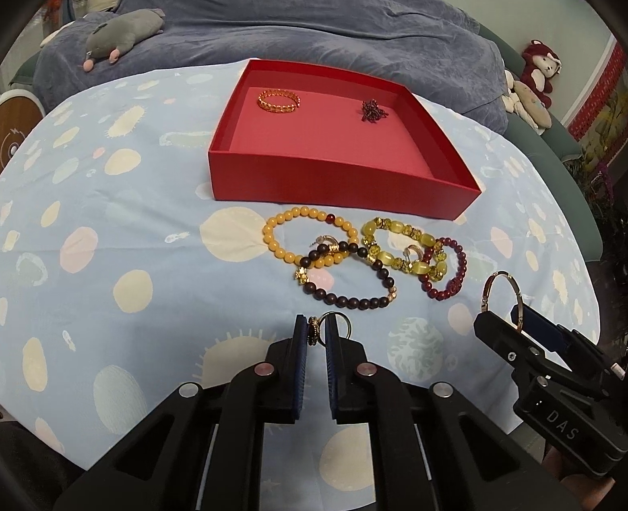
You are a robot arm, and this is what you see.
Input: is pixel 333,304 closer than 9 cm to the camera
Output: No
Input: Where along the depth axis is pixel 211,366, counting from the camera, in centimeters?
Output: About 13.2 cm from the camera.
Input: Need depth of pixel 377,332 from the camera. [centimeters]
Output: 16.4 cm or so.
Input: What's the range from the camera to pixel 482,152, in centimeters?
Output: Roughly 36.6 cm from the viewpoint.
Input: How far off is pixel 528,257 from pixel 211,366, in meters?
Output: It comes to 0.388 m.
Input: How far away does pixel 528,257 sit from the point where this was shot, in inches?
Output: Maybe 9.8 in.
